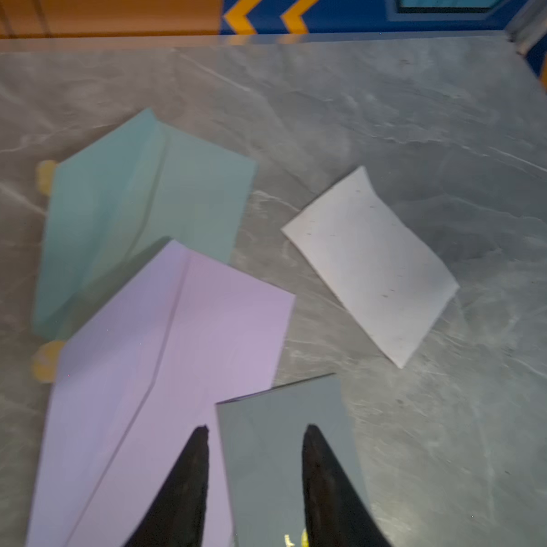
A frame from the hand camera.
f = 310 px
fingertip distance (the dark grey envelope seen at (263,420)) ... 16.5 centimetres.
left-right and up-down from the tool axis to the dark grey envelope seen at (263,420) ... Right 0.4 centimetres, then down 12.6 centimetres.
